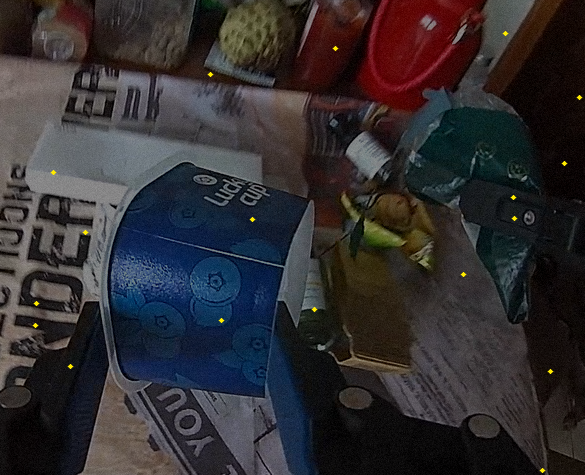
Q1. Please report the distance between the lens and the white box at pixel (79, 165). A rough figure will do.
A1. That's 25 cm.

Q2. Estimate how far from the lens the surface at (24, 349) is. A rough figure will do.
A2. Its depth is about 22 cm.

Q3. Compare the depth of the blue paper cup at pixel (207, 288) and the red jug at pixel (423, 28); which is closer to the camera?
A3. The blue paper cup, I think.

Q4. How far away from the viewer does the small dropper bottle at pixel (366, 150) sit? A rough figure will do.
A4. Estimated at 38 cm.

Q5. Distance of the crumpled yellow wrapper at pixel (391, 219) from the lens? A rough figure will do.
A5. It's 35 cm away.

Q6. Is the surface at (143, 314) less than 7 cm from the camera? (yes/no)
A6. No

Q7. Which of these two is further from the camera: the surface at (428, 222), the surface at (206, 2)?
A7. The surface at (206, 2), it's more distant.

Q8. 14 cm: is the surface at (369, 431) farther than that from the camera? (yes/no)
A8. No

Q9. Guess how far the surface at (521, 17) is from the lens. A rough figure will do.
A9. The depth is 72 cm.

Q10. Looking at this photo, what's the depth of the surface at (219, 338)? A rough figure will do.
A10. Somewhere near 11 cm.

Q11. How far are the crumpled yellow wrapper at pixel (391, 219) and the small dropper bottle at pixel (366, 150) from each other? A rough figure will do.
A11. It comes to 7 cm.

